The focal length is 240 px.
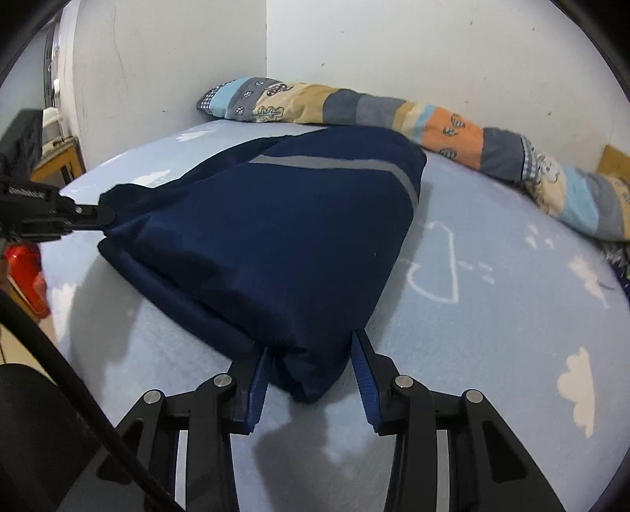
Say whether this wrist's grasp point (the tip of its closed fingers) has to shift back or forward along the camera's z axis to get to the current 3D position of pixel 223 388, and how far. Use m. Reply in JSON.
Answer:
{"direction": "back", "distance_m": 0.058}

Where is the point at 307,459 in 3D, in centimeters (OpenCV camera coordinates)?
(-0.2, 10.2, 10.2)

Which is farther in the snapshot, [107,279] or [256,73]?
[256,73]

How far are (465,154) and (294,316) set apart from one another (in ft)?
2.065

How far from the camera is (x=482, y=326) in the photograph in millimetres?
159

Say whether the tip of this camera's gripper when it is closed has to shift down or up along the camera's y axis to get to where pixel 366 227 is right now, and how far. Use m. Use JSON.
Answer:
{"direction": "up", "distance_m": 0.065}

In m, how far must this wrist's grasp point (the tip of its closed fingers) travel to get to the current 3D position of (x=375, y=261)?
0.062

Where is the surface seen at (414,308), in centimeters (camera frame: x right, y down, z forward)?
(8.0, 2.9, 17.4)

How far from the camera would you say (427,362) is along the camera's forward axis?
0.462 feet

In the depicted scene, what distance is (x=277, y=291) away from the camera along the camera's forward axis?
4.22 inches

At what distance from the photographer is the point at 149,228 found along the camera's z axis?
14.8cm

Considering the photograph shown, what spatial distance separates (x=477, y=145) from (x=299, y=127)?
20.38 inches

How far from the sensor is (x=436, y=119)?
0.488 metres

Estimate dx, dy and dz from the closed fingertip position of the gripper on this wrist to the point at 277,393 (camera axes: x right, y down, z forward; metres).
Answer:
(-0.021, 0.036, 0.001)

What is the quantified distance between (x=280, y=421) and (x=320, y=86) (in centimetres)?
86.4

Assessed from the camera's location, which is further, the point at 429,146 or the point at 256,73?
the point at 256,73

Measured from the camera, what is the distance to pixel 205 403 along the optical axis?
0.063m

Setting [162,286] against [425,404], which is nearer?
[425,404]

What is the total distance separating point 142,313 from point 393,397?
0.189 m

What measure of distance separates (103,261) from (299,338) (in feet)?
0.852

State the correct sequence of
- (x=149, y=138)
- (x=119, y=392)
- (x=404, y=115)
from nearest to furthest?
(x=119, y=392) < (x=404, y=115) < (x=149, y=138)

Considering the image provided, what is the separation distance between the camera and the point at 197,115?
808mm

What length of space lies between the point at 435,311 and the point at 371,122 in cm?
59.5

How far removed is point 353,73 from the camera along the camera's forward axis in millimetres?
862

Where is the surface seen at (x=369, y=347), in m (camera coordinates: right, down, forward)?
(0.025, 0.033, 0.099)

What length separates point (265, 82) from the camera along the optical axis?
2.273ft

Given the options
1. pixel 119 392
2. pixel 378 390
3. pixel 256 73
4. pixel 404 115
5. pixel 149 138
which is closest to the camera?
pixel 378 390
